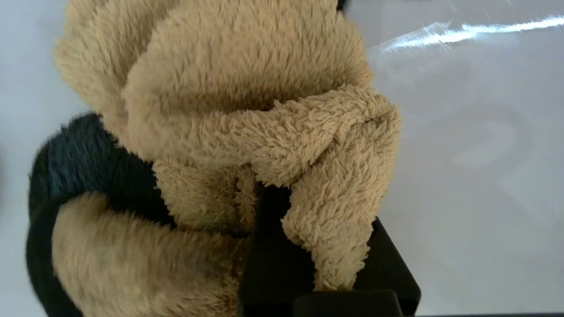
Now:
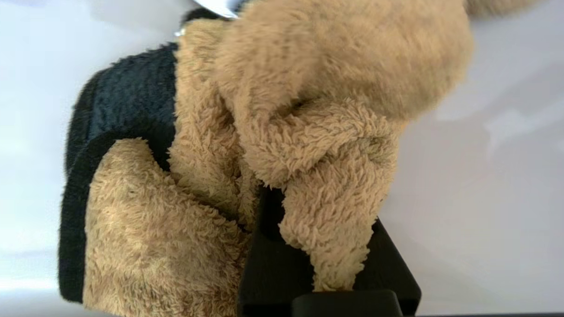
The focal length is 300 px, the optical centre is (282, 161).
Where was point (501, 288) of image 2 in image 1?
out of view
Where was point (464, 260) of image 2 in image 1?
out of view
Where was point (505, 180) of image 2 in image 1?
out of view
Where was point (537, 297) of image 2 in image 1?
out of view
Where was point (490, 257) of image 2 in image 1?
out of view
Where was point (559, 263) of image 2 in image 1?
out of view
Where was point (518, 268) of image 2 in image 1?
out of view
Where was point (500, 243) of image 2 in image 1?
out of view
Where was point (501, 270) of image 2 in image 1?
out of view
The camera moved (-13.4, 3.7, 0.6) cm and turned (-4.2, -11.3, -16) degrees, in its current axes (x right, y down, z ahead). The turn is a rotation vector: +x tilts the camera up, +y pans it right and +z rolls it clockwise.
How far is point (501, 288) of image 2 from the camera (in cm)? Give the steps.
Same point in image 1: out of view, so can't triangulate
Depth by eye ≈ 12.7 cm
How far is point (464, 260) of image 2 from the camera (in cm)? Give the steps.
Same point in image 1: out of view, so can't triangulate
Depth by eye ≈ 12.5 cm
